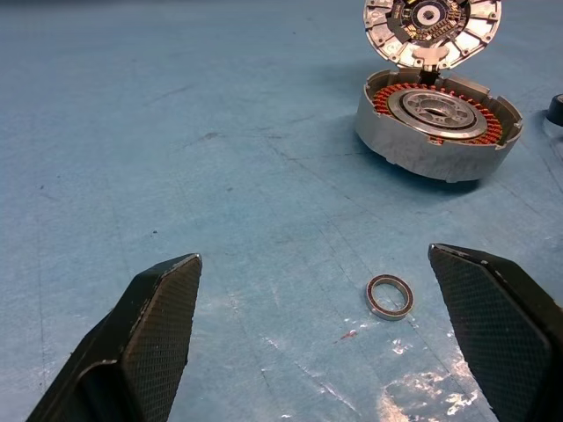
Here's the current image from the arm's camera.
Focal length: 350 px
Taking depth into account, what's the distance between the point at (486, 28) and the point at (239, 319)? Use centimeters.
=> 25.9
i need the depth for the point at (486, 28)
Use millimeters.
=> 241
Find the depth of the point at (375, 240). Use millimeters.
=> 175
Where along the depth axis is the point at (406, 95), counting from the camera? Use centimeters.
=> 22.2
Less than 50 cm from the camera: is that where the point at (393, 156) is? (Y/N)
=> Y
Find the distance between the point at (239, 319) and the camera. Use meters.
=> 0.140
